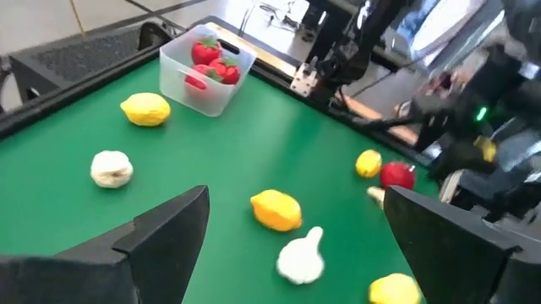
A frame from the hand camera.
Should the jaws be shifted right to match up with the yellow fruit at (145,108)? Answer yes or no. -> no
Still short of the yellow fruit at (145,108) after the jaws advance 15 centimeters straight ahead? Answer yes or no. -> yes
